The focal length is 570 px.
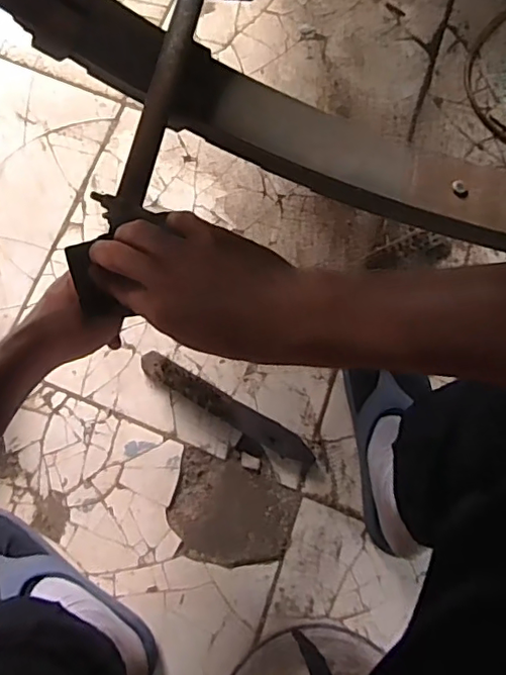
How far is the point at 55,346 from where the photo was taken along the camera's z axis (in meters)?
0.400

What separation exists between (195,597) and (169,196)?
489mm

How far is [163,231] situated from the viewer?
13.86 inches

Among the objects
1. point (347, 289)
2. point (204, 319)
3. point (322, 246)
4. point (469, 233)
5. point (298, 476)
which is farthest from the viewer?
point (322, 246)

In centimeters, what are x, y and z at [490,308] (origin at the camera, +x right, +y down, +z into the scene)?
(11.5, -1.6, 29.9)

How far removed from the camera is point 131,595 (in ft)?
2.168

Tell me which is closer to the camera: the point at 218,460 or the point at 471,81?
the point at 218,460

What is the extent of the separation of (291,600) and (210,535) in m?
0.108

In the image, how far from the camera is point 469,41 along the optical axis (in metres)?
0.860

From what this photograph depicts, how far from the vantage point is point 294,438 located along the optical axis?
0.711 meters

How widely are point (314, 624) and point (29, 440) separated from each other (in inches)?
14.83

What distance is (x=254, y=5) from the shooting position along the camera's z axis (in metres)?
0.816

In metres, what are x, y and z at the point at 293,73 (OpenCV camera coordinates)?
(0.061, -0.393, 0.810)

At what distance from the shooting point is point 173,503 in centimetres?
69.6

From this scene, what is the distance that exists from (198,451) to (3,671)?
1.282ft

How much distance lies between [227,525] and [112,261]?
17.34 inches

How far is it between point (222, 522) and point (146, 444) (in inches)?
4.91

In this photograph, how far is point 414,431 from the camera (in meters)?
0.582

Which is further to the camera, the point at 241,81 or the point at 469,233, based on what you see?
the point at 469,233

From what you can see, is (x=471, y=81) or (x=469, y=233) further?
(x=471, y=81)

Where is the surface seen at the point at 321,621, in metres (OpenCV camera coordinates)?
(0.068, 0.300, 0.682)

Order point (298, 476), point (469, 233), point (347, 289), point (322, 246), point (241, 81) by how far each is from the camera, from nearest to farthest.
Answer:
point (347, 289), point (241, 81), point (469, 233), point (298, 476), point (322, 246)

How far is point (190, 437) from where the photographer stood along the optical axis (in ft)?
2.340
